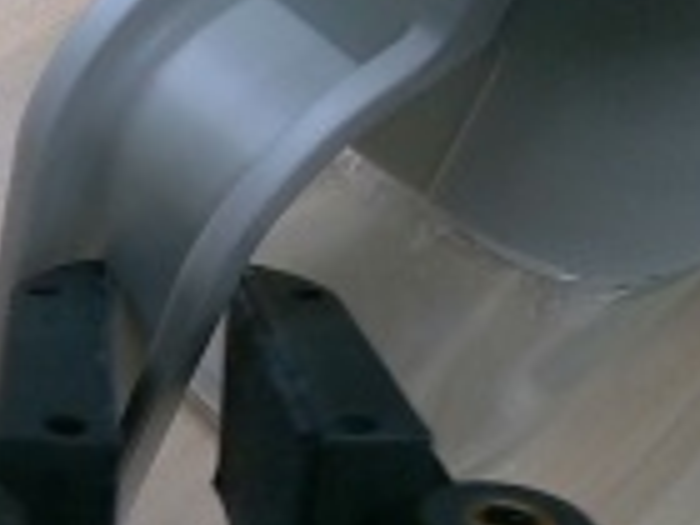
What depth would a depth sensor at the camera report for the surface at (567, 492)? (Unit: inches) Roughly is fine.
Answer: 7 in
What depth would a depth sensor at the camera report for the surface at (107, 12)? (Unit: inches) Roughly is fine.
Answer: 3 in
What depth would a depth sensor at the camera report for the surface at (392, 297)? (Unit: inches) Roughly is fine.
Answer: 4 in
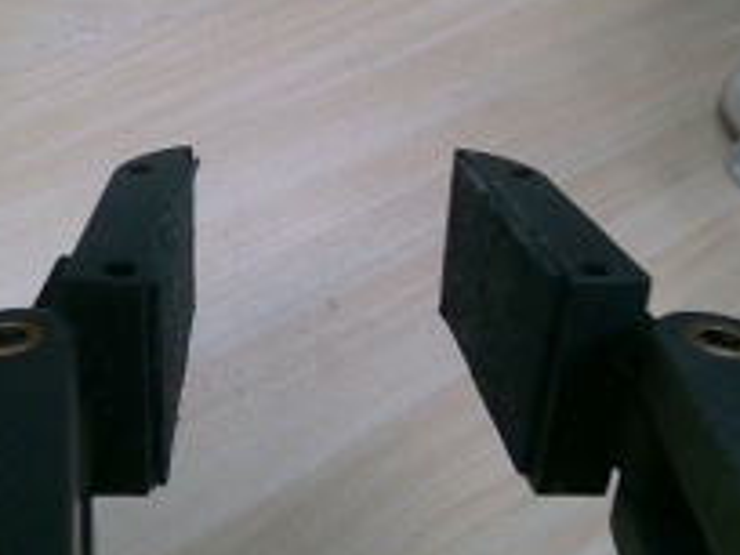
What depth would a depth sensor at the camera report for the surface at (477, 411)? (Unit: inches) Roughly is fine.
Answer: 7 in
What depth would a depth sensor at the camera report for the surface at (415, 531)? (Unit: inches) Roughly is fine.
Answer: 6 in
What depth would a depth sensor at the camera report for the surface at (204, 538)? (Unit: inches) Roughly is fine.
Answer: 6 in
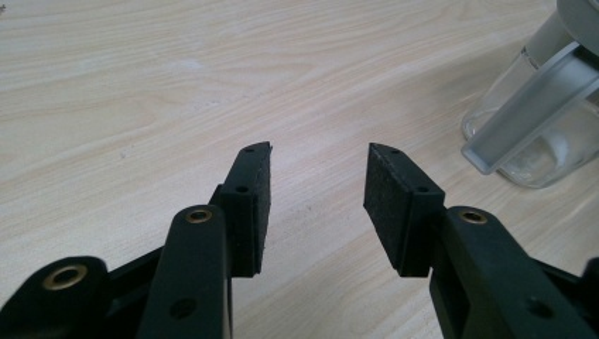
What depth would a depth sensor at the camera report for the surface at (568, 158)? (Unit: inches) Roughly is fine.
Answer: 7 in
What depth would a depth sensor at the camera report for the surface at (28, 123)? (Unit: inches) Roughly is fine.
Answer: 7 in
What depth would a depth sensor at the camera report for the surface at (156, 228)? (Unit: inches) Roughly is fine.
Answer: 6 in
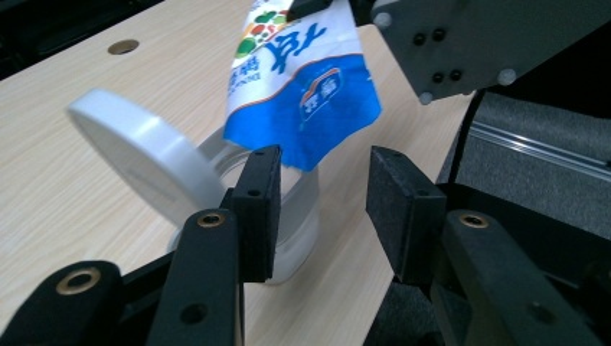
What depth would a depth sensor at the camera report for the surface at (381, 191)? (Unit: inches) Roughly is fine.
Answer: 4 in
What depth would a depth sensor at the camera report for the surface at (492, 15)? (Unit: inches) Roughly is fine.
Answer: 4 in
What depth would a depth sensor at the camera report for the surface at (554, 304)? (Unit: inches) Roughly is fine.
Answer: 2 in
